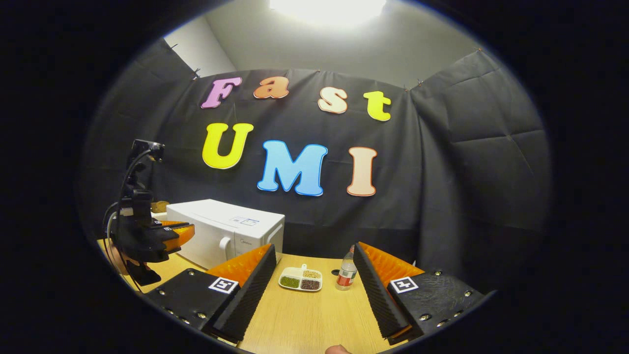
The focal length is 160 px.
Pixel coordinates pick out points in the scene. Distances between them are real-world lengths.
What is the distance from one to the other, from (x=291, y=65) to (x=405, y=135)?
42.82 inches

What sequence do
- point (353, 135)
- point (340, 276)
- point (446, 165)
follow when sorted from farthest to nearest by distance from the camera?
1. point (353, 135)
2. point (446, 165)
3. point (340, 276)

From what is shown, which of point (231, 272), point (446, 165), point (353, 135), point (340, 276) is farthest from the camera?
point (353, 135)

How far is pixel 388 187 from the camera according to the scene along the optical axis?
31.15 inches

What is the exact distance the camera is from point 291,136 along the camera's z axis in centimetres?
81.9

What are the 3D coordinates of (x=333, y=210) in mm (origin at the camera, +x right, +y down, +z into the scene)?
(100, 177, 794)

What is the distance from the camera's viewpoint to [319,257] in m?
0.776

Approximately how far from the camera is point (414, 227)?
0.738 metres

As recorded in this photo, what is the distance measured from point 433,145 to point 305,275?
3.135ft

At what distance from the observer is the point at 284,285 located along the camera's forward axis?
41.0 cm

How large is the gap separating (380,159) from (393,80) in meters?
0.786

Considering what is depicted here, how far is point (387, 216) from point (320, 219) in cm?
37.2

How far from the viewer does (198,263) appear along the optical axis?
0.381m

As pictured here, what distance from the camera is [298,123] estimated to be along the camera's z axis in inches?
32.47

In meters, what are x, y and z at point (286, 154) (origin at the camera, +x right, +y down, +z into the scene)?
(-0.147, -0.155, 0.810)

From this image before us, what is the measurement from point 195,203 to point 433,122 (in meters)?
1.289

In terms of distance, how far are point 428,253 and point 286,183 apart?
85.4cm

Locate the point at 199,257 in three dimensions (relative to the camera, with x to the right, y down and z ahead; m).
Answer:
(-0.405, 0.308, 0.377)

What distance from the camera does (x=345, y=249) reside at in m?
0.778

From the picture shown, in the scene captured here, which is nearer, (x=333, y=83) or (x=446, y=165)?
(x=446, y=165)

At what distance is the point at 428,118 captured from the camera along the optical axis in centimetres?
68.3

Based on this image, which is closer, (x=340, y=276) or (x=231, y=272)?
(x=231, y=272)
